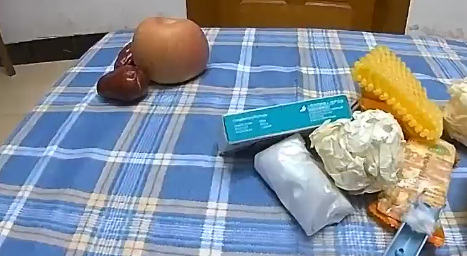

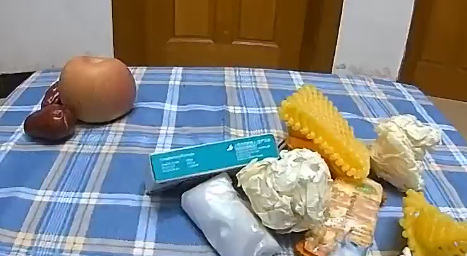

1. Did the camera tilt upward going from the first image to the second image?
yes
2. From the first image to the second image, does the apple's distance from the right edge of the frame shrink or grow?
grow
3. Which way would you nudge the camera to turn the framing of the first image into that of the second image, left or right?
right
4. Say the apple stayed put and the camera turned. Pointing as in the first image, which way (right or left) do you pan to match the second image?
right
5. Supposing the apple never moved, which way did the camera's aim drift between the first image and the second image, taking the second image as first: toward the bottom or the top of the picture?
the bottom
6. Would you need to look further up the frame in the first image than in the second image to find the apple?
yes
